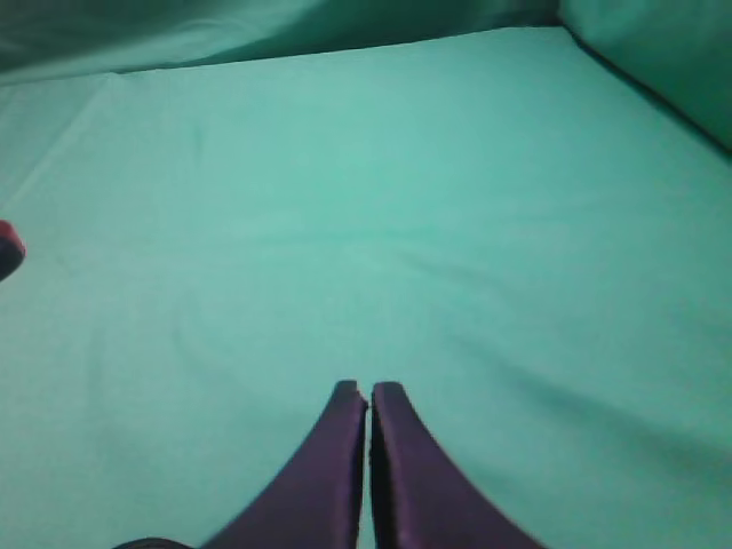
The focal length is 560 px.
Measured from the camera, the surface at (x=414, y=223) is 35.7 centimeters away.
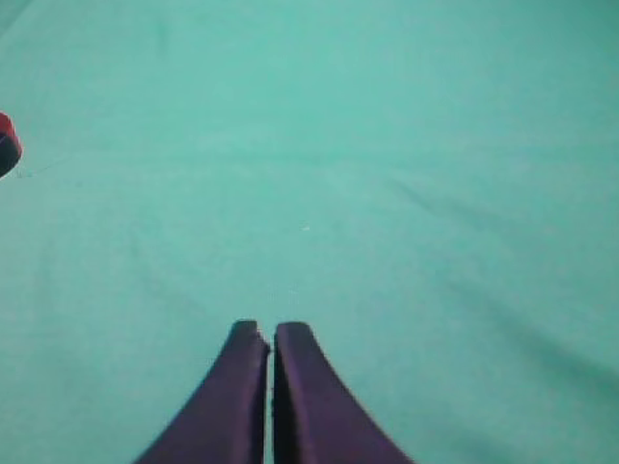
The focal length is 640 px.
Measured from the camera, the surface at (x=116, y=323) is 28.2 centimeters away.
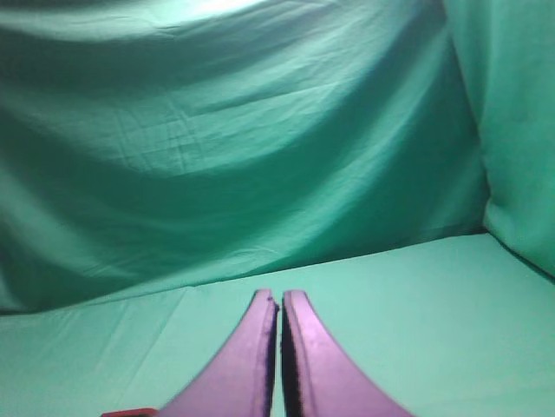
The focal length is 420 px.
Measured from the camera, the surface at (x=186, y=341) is 58.0 centimeters away.
